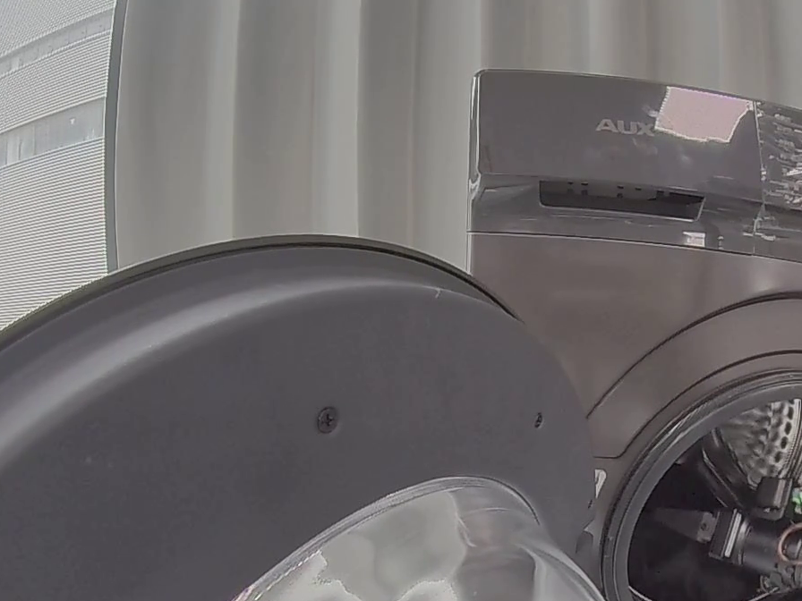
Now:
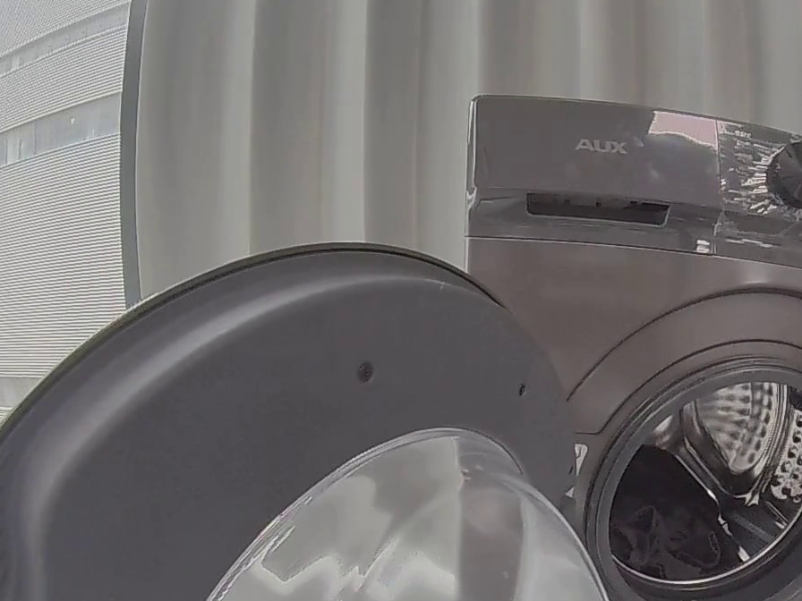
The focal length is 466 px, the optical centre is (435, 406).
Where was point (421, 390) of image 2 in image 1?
[408, 433]
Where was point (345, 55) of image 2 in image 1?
[338, 44]
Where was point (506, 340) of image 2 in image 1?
[519, 359]
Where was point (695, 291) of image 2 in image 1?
[727, 296]
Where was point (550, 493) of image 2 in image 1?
[565, 539]
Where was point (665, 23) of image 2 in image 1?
[676, 11]
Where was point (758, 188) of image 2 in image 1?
[801, 179]
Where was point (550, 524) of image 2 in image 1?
[564, 577]
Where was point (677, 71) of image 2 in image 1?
[691, 61]
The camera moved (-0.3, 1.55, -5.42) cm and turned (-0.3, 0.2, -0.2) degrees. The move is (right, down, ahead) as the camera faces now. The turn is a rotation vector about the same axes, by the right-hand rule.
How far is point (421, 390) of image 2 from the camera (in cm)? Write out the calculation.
In image 1: (408, 433)
Lens distortion: small
Without the rotation = (408, 433) rotated by (0.3, -0.2, 0.2) degrees = (406, 430)
Shift in y = 430 - 390 = 40 px
Pixels from centre = 430 - 406 = 24 px
Depth = (focal length * move down - pixels from centre * move ahead) / shift = (466 * 1.55 - 24 * (-5.42)) / 40 = (722.3 - (-130.08)) / 40 = 852.38 / 40 = 21.3 cm
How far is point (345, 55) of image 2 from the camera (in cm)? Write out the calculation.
In image 1: (338, 44)
Lens distortion: too large to triangulate
Depth by eye: about 67.5 cm
